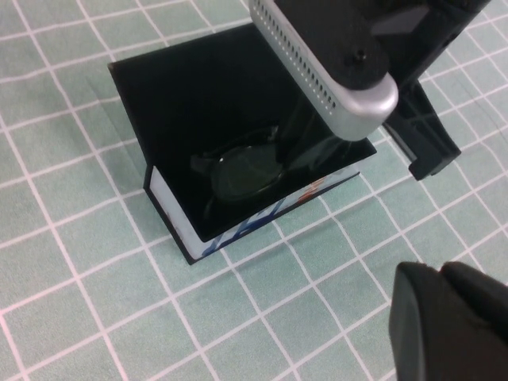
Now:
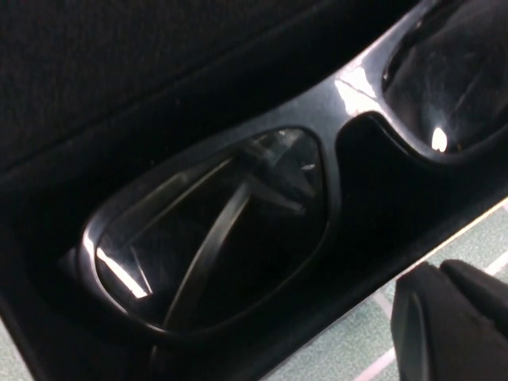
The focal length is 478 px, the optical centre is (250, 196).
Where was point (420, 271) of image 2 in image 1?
on the gripper
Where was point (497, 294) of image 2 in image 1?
on the gripper
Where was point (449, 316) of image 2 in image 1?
on the gripper
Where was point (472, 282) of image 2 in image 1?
on the gripper
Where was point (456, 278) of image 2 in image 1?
on the gripper
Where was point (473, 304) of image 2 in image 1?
on the gripper
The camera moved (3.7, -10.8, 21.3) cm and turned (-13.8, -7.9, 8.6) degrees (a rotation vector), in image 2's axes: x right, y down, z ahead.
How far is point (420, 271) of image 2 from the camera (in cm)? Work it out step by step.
Same point in image 1: it moves with the camera, so can't triangulate
Depth by eye ≈ 10.5 cm
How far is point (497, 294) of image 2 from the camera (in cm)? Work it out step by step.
Same point in image 1: it moves with the camera, so can't triangulate
Depth by eye ≈ 9.3 cm
